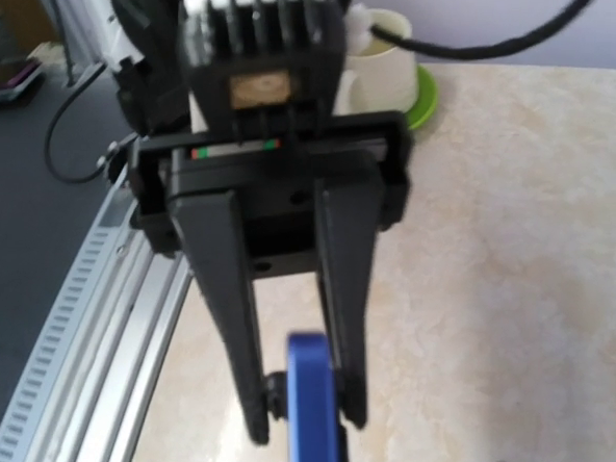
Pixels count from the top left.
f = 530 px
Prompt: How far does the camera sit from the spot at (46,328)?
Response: 46.6 cm

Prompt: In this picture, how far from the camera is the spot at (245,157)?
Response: 17.4 cm

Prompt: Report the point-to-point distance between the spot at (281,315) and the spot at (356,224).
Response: 28.5 cm

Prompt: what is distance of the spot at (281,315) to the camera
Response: 43.8 cm

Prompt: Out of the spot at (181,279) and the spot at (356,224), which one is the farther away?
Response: the spot at (181,279)

